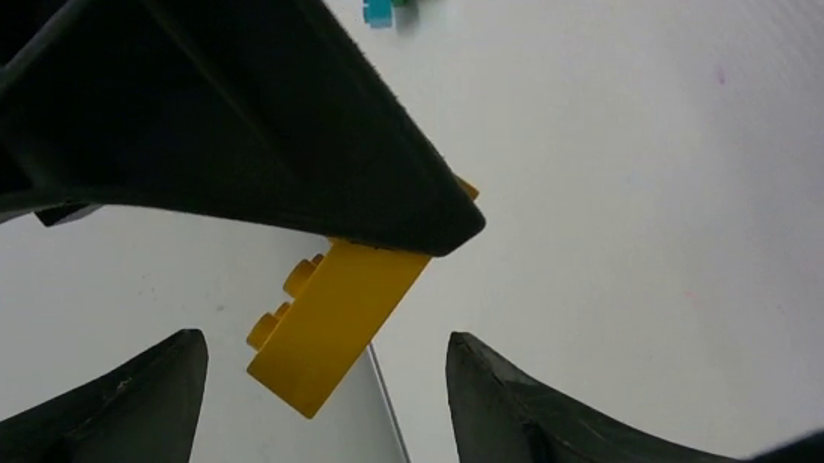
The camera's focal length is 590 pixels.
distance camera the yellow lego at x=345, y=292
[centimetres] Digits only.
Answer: 13
